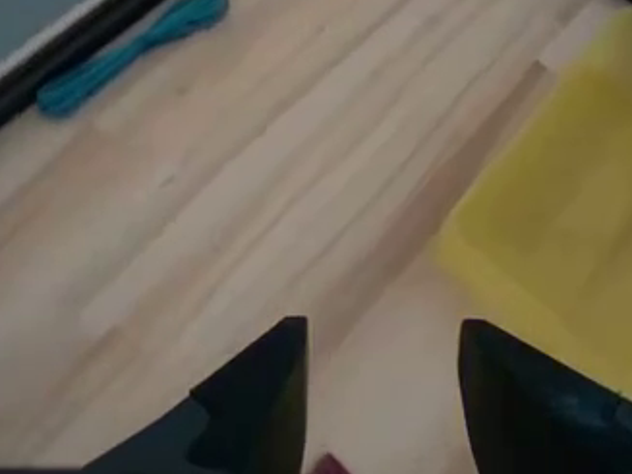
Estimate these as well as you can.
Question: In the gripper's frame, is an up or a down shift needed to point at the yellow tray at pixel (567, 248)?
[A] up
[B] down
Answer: B

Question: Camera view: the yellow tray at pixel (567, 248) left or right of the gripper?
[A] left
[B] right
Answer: B

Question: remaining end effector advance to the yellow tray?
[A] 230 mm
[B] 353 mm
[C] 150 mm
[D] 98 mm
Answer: B

